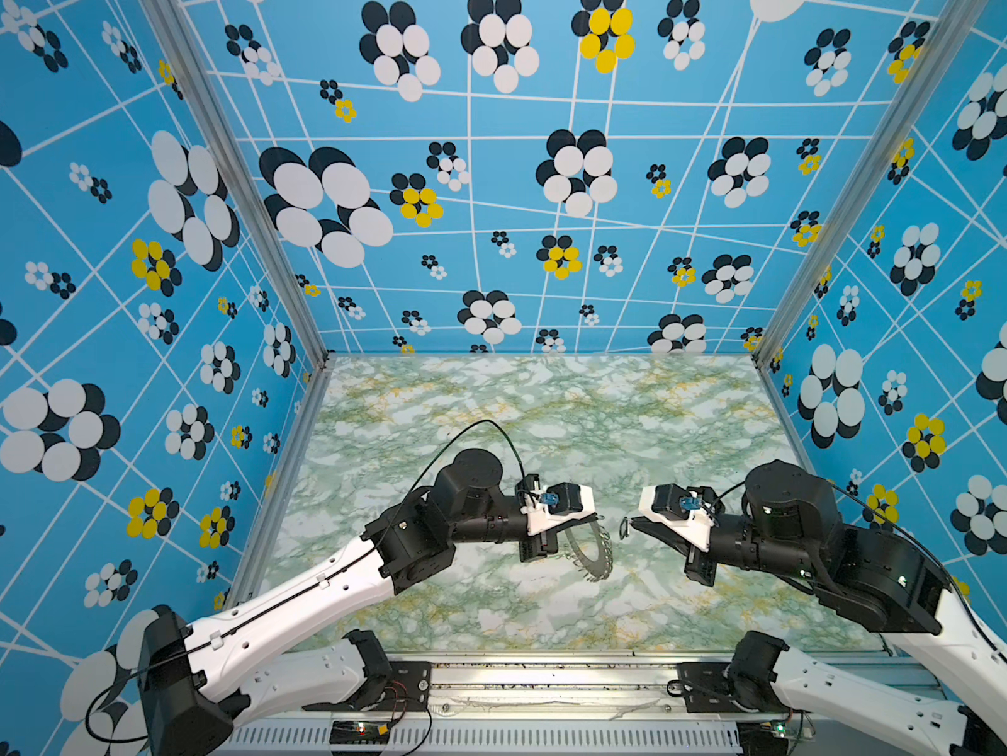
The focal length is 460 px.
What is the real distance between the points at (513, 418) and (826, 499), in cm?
73.9
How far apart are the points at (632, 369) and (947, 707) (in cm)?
82.0
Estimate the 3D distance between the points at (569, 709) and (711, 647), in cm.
26.3
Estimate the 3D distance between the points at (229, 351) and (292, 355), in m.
0.254
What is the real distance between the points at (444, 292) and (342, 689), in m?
0.806
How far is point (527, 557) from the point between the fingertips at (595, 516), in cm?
10.9
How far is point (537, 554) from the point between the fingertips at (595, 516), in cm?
11.2
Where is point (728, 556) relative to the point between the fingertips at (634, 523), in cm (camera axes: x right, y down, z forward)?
7.7, 0.9, -10.2
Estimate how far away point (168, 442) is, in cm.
73.6
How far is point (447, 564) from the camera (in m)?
0.529
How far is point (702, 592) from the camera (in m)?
0.847
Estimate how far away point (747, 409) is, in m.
1.107
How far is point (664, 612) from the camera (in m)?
0.827
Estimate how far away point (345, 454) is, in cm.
103.8
